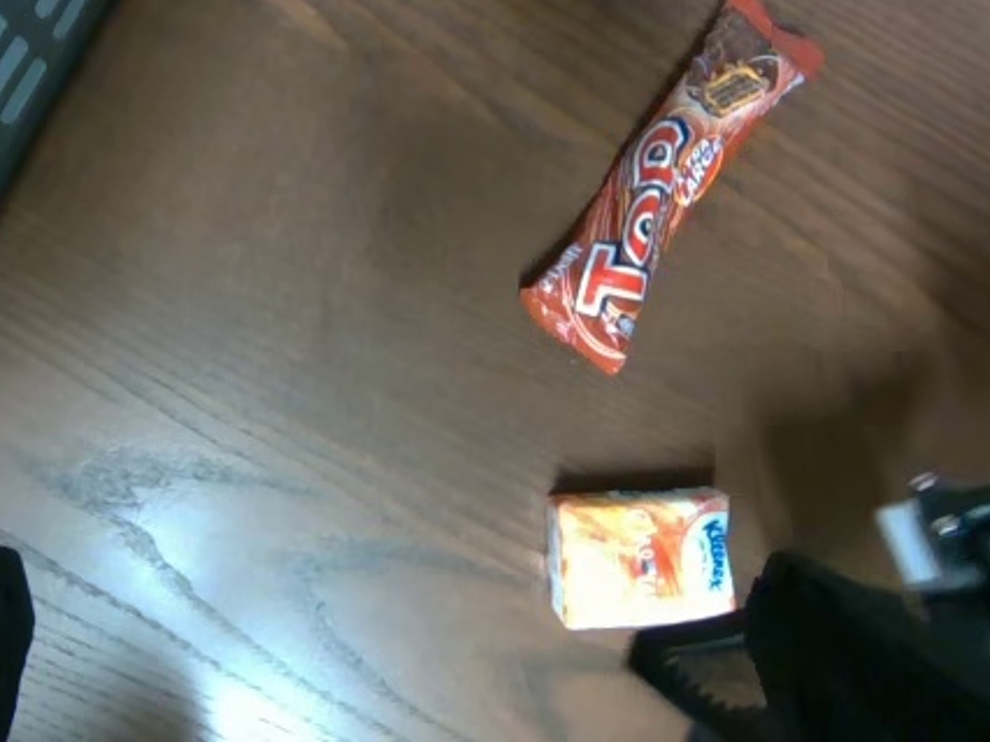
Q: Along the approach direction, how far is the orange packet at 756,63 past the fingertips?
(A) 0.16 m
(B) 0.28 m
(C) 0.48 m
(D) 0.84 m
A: B
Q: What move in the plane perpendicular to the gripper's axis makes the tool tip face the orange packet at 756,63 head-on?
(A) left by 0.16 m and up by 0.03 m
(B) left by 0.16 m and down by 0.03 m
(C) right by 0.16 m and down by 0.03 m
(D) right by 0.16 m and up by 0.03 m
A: D
